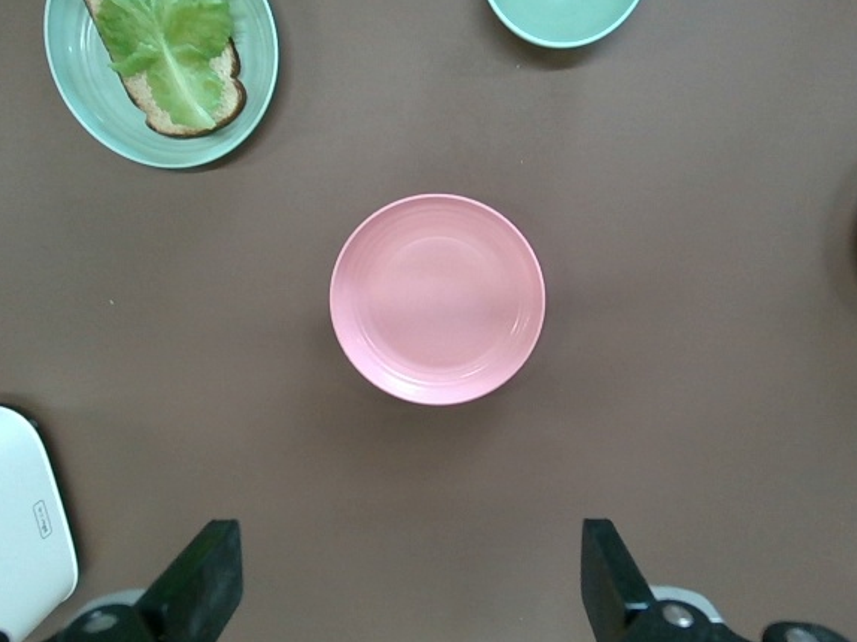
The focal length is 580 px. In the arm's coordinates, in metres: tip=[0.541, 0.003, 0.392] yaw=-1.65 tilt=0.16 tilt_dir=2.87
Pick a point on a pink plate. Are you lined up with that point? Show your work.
Pink plate: pixel (436, 299)
Where the gripper would land: (451, 277)
Error right in the picture ~ -0.014 m
Error up in the picture ~ -0.020 m
Picture right, in the arm's axes = (cos(yaw), sin(yaw)) = (cos(-1.65), sin(-1.65)) = (-0.079, -0.997)
Picture up, in the arm's axes = (-sin(yaw), cos(yaw)) = (0.997, -0.079)
Move = error right * picture right + error up * picture up = -0.014 * (-0.079, -0.997) + (-0.020) * (0.997, -0.079) = (-0.019, 0.016) m
New position = tip + move = (0.541, 0.003) + (-0.019, 0.016) = (0.522, 0.019) m
Length of the move = sqrt((-0.019)**2 + 0.016**2) = 0.025 m
Lined up (within 0.02 m)? 0.025 >= 0.02, so no
